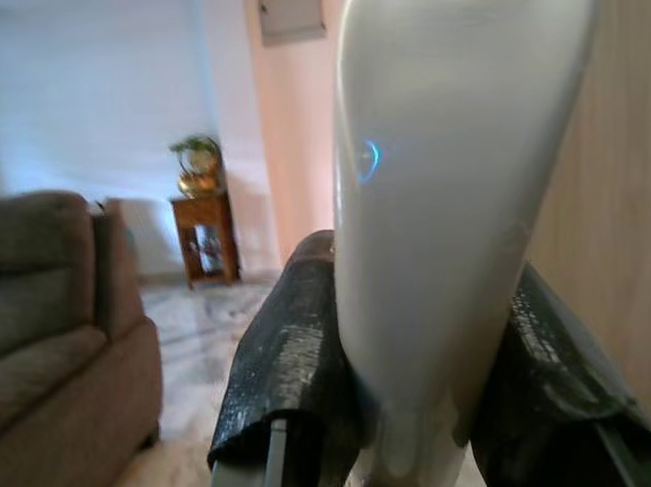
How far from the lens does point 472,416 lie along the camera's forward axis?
0.066 meters

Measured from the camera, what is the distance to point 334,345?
58 millimetres

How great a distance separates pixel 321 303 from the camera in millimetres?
62

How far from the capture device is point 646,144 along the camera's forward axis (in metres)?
0.993
